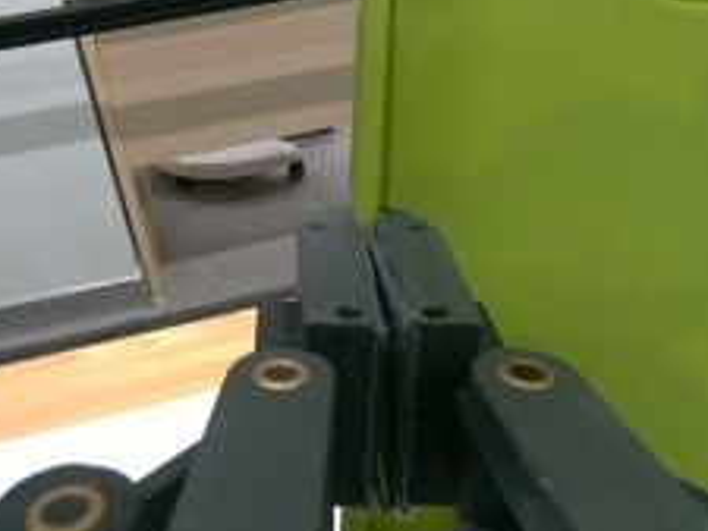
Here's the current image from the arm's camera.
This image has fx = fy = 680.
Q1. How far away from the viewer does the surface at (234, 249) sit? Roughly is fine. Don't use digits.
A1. five feet

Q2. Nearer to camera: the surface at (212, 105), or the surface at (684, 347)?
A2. the surface at (684, 347)

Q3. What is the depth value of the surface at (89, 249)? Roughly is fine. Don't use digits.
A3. five feet

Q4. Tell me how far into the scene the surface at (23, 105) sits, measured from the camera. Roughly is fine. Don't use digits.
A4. four feet

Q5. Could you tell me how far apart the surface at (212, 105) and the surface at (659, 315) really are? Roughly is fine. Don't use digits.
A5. four feet

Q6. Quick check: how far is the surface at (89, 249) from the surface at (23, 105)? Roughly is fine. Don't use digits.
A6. one foot

